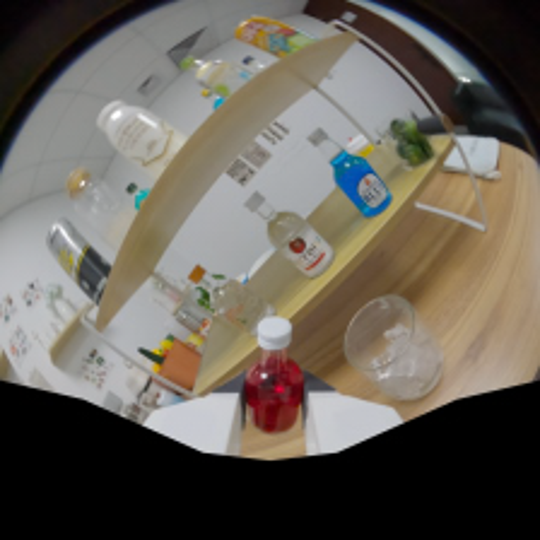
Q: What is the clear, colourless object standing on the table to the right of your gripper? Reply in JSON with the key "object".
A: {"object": "drinking glass"}
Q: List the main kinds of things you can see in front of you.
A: Bottles, a shelf, a glass, a table, greenery
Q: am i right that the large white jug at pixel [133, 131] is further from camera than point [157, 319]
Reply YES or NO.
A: NO.
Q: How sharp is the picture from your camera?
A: Slightly blurry and low resolution
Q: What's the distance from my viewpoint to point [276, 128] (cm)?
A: 162.5 cm.
